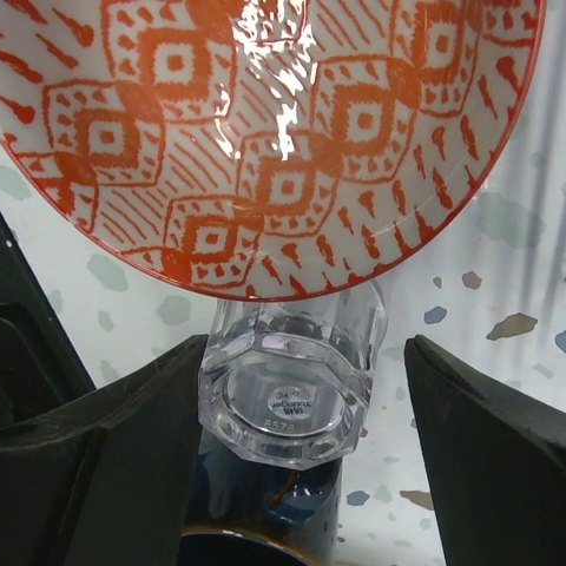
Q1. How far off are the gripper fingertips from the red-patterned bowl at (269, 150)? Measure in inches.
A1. Around 2.4in.

